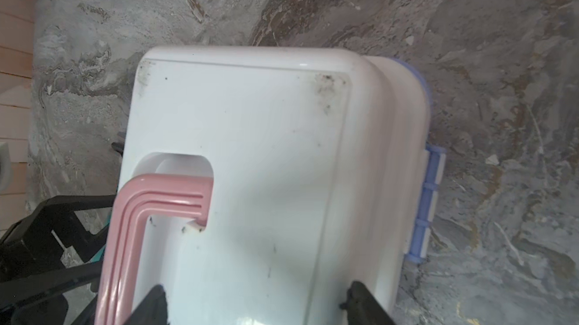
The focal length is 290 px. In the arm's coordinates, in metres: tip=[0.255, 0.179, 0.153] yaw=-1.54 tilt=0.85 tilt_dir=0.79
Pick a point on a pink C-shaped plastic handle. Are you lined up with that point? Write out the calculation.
Pink C-shaped plastic handle: at (176, 195)
Spot straight below the gripper: (273, 286)
Offset right in the image ~ -0.048 m
Offset up in the image ~ 0.028 m
Image right, in the arm's axes = (cos(yaw), sin(yaw)) = (cos(-1.54), sin(-1.54)) = (0.031, -1.000)
Image up, in the arm's axes = (-sin(yaw), cos(yaw)) = (1.000, 0.031)
Move = offset right * image right + offset up * image up = -0.048 * (0.031, -1.000) + 0.028 * (1.000, 0.031) = (0.027, 0.049) m
New position = tip + move = (0.255, 0.179) + (0.027, 0.049) = (0.282, 0.228) m
Length of the move = sqrt(0.027**2 + 0.049**2) = 0.056 m
Lined up (within 0.02 m)? 0.056 >= 0.02, so no
